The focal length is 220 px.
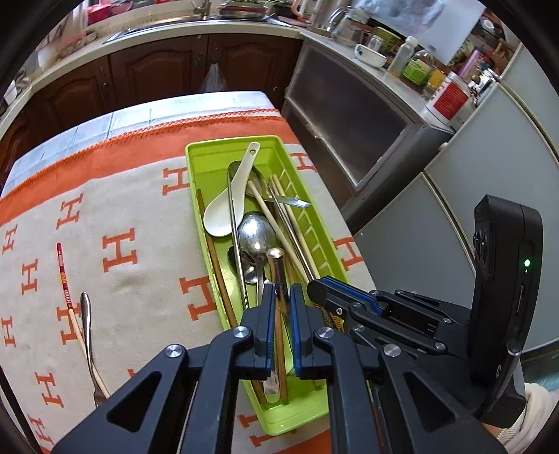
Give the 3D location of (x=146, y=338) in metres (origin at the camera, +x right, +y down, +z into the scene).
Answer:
(-0.126, 0.097, 0.160)

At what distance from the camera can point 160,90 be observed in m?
0.582

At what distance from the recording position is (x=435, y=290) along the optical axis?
1.484 ft

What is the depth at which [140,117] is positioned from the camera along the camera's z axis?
0.942 ft

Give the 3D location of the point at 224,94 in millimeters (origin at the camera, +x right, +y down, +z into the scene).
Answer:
(-111, -294, 363)

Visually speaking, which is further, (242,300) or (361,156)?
(361,156)

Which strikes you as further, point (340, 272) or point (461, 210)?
point (461, 210)

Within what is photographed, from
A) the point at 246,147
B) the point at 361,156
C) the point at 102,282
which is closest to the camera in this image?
the point at 102,282

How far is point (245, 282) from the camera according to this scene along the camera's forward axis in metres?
0.203

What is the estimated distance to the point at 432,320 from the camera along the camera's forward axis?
106mm

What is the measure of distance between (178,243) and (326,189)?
20.5 centimetres

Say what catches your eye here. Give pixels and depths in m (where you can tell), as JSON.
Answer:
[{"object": "fork", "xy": [87, 324]}, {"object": "metal utensil", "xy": [277, 276]}, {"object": "green tray", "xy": [195, 163]}, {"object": "steel spoon", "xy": [256, 235], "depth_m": 0.218}, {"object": "red-banded chopstick", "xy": [64, 283]}, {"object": "white spoon", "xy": [224, 206], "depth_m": 0.226}]

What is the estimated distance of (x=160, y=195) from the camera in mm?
229

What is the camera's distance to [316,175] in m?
0.301

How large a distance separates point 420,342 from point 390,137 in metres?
0.549

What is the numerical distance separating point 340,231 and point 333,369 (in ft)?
0.724

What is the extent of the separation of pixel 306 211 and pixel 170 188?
0.548 ft

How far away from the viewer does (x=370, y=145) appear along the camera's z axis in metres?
0.541
